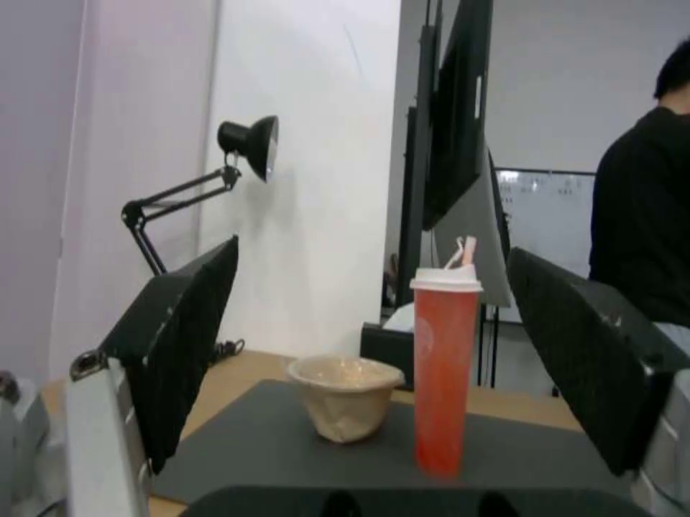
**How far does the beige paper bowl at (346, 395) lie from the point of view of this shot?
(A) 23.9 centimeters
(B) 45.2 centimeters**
B

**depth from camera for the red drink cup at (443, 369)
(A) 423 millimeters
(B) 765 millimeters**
A

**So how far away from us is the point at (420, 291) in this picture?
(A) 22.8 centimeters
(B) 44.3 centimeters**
B

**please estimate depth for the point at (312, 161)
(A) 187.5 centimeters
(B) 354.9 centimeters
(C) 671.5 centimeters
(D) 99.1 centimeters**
D

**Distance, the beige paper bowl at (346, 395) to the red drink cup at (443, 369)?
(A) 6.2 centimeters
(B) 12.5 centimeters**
B

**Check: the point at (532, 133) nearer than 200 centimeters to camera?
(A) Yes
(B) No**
B

